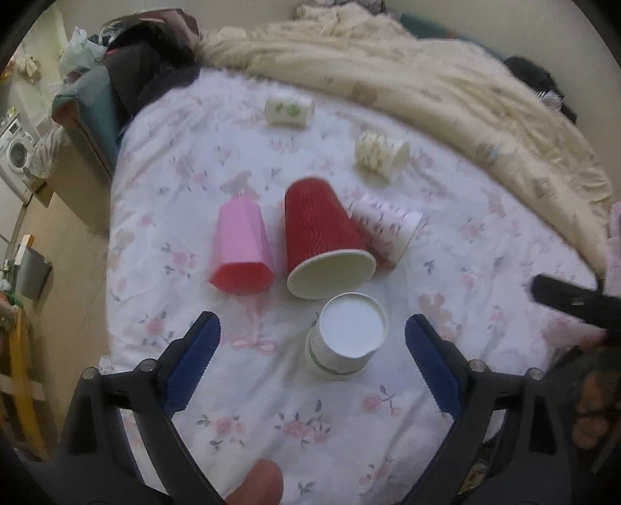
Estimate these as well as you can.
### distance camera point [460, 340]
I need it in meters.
about 0.226 meters

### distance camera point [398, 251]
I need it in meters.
about 0.238 meters

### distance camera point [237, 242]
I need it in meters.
about 0.220 meters

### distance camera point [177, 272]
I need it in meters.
about 0.252 meters

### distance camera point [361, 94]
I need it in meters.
about 0.428 meters

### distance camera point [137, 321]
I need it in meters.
about 0.208 meters

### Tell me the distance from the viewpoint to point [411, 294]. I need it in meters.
about 0.260 meters

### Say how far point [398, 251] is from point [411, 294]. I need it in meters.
about 0.061 meters

